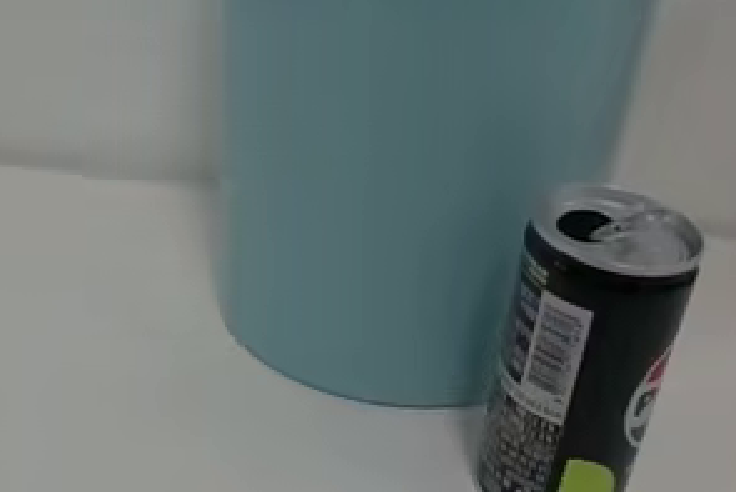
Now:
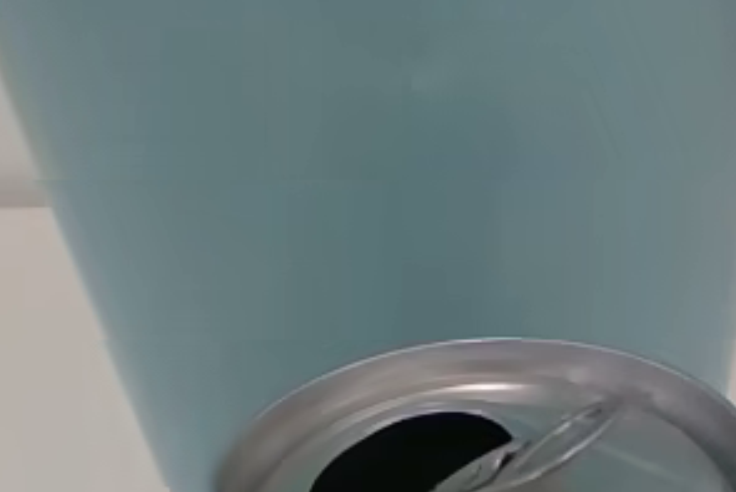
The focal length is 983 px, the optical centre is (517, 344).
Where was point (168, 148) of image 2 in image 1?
[360, 109]
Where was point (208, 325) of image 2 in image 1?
[343, 206]
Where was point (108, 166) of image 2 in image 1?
[319, 115]
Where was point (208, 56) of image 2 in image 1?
[396, 69]
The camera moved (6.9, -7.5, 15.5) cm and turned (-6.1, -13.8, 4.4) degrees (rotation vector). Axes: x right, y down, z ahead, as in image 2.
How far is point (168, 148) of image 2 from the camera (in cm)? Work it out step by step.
Match in image 1: (360, 109)
Lens distortion: small
Without the rotation = (360, 109) rotated by (6.1, 13.8, -4.4) degrees = (575, 2)
Parallax in x = 575 − 168 = 407 px
Pixels from centre = 575 − 517 = 58 px
Depth = (focal length × move right − pixels from centre × move ahead) ÷ parallax = (983 × 6.9 − 58 × 15.5) ÷ 407 = (6782.7 − 899) ÷ 407 = 5883.7 ÷ 407 = 14.5 cm
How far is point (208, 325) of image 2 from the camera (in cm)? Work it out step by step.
Match in image 1: (343, 206)
Lens distortion: small
Without the rotation = (343, 206) rotated by (6.1, 13.8, -4.4) degrees = (566, 105)
Parallax in x = 566 − 208 = 358 px
Pixels from centre = 566 − 517 = 49 px
Depth = (focal length × move right − pixels from centre × move ahead) ÷ parallax = (983 × 6.9 − 49 × 15.5) ÷ 358 = (6782.7 − 759.5) ÷ 358 = 6023.2 ÷ 358 = 16.8 cm
